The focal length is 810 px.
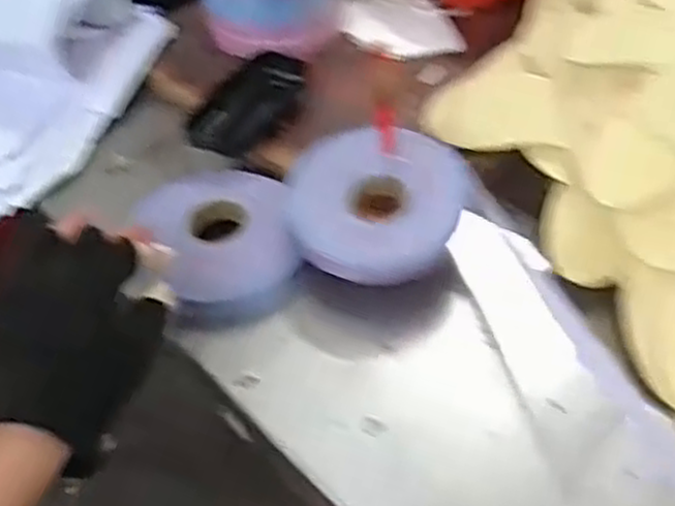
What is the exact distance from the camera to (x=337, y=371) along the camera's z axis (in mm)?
484

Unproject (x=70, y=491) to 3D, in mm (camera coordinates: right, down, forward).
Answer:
(-387, 346, 1197)

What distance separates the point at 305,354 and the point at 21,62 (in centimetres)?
43.4

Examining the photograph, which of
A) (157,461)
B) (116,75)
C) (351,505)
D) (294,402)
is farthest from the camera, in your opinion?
(157,461)

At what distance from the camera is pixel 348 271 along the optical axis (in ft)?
1.674

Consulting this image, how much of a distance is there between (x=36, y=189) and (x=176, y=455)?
2.229 ft

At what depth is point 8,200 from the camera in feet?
1.906

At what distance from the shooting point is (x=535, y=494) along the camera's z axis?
427 mm

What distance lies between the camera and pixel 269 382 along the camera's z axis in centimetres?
47.1

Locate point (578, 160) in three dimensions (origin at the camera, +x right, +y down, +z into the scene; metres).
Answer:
(0.152, -0.058, 0.508)

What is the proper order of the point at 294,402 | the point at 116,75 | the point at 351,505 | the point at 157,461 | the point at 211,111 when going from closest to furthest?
the point at 351,505
the point at 294,402
the point at 211,111
the point at 116,75
the point at 157,461

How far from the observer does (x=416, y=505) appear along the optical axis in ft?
1.396

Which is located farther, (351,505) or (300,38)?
(300,38)

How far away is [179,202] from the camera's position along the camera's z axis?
546mm

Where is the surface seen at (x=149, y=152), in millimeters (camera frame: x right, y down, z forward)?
(-146, -78, 639)

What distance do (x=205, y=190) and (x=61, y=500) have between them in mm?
796

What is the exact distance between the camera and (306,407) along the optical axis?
1.522ft

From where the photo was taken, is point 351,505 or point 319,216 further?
point 319,216

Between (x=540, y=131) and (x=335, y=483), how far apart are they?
10.47 inches

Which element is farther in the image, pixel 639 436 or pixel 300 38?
pixel 300 38

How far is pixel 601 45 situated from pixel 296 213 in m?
0.224

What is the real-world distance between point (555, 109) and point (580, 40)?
49mm

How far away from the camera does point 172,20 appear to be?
0.685m
